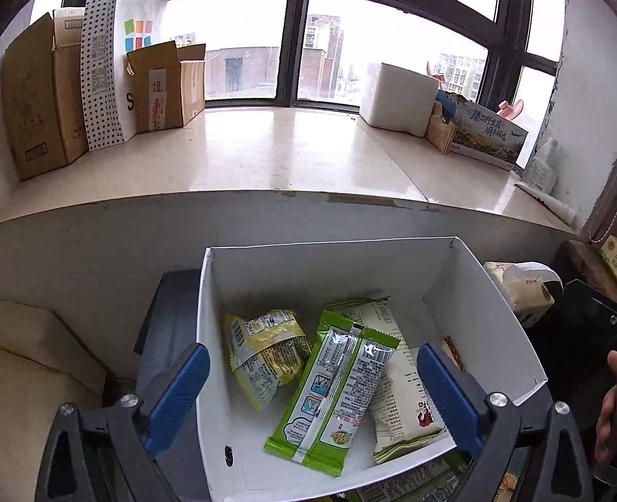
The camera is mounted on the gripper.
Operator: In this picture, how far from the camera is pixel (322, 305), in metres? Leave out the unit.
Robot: 0.302
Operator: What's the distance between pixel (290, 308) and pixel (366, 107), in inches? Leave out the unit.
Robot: 22.9
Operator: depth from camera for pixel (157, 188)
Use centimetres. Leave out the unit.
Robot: 28.4
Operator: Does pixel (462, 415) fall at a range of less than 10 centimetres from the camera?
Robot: Yes
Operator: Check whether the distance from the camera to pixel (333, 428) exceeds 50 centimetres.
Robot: No
